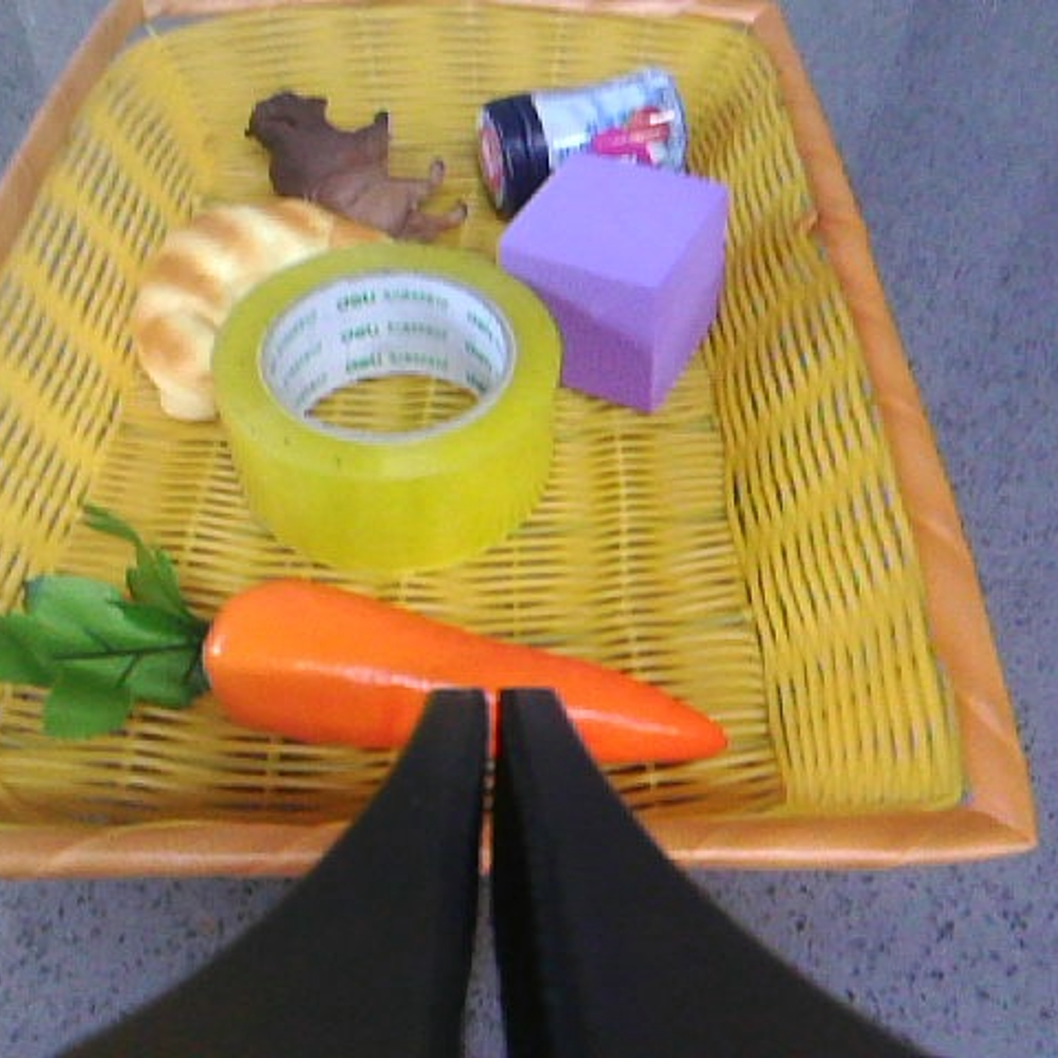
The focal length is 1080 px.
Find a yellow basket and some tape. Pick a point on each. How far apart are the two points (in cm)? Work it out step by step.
Yellow basket: pixel (748, 545), depth ≈ 33.9 cm
Tape: pixel (375, 501), depth ≈ 31.2 cm
Offset in the image plane ≈ 11.4 cm
Depth offset = 33.9 − 31.2 = 2.7 cm
Distance = √(offset in the image plane² + depth offset²) = √(11.4² + 2.7²) = 11.7 cm
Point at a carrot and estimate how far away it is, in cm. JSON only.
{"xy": [311, 662], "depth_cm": 27.8}
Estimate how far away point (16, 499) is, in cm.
32.4
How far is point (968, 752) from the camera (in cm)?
23.4
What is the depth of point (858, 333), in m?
0.33
